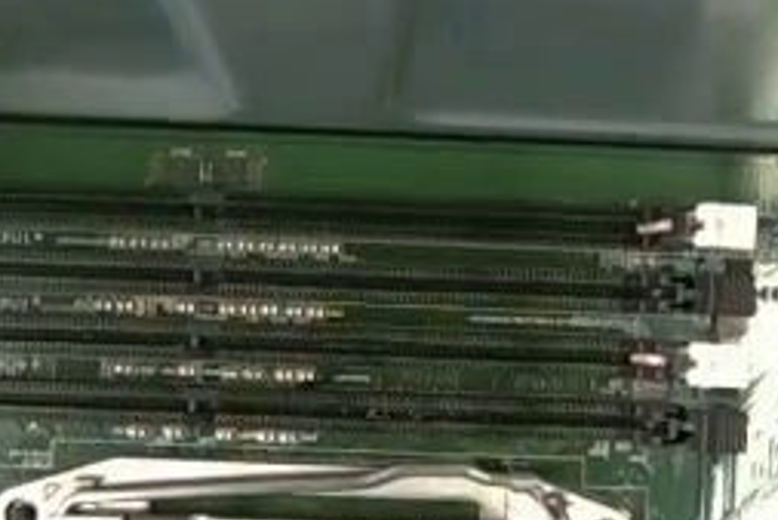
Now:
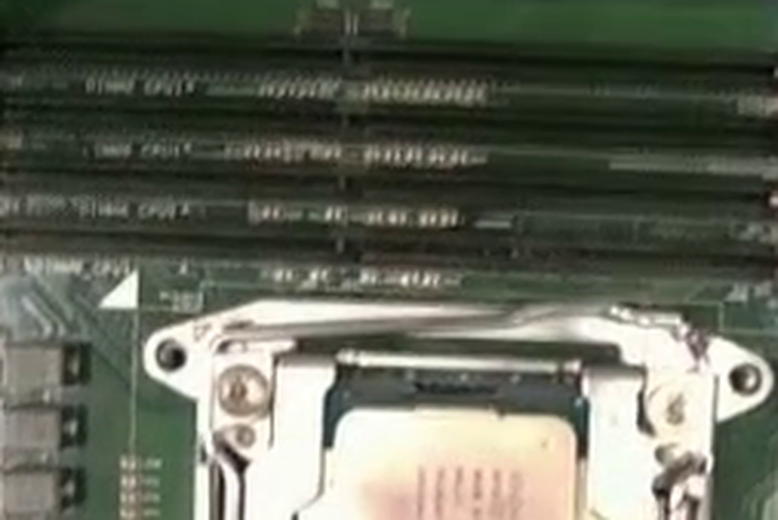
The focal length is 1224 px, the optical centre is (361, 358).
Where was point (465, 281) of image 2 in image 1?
[323, 436]
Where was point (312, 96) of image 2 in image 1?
[163, 249]
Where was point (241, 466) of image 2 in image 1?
out of view
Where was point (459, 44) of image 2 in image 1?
[315, 198]
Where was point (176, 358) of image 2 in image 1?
[26, 518]
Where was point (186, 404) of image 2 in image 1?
out of view
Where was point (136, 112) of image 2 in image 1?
out of view
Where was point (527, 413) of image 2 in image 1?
out of view
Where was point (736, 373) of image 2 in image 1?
out of view
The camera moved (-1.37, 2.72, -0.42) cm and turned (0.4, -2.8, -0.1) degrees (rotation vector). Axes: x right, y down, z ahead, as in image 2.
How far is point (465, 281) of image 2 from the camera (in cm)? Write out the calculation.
Same point in image 1: (323, 436)
Lens distortion: small
With the camera's turn undone = (323, 436) rotated by (-0.4, 2.8, 0.1) degrees = (383, 445)
Shift in y = 445 - 281 = 164 px
Pixels from centre = 445 - 358 = 87 px
Depth = (focal length * move down - pixels from centre * move ahead) / shift = (1224 * 2.72 - 87 * (-0.42)) / 164 = (3329.28 - (-36.54)) / 164 = 3365.82 / 164 = 20.5 cm
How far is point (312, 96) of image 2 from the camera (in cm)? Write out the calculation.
Same point in image 1: (163, 249)
Lens distortion: small
With the camera's turn undone = (163, 249) rotated by (-0.4, 2.8, 0.1) degrees = (224, 258)
Shift in y = 258 - 96 = 162 px
Pixels from centre = 258 - 358 = -100 px
Depth = (focal length * move down - pixels from centre * move ahead) / shift = (1224 * 2.72 - (-100) * (-0.42)) / 162 = (3329.28 - 42) / 162 = 3287.28 / 162 = 20.3 cm
